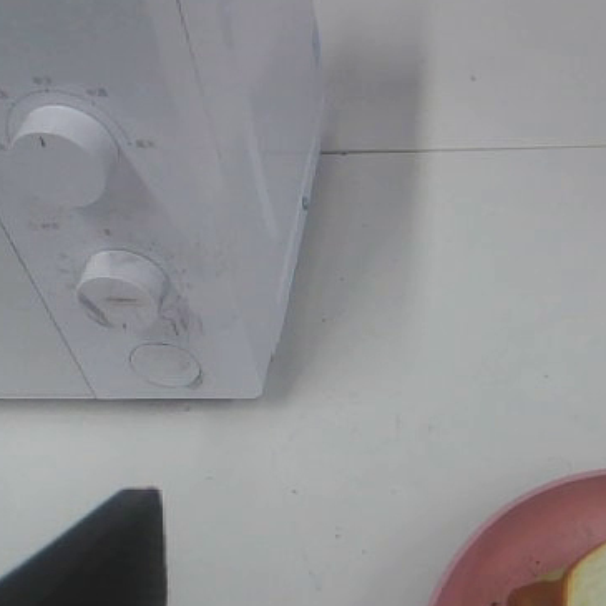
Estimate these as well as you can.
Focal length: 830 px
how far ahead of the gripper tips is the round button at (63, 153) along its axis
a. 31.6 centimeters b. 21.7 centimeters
b. 21.7 centimeters

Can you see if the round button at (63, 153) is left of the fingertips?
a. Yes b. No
a. Yes

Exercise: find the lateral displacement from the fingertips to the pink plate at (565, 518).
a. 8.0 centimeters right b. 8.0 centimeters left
a. 8.0 centimeters right

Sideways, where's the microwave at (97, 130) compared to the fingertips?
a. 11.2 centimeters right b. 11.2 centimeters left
b. 11.2 centimeters left

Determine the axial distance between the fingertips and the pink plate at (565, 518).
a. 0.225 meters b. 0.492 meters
a. 0.225 meters

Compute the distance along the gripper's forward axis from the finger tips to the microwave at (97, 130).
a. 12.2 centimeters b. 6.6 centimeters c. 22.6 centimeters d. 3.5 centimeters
c. 22.6 centimeters

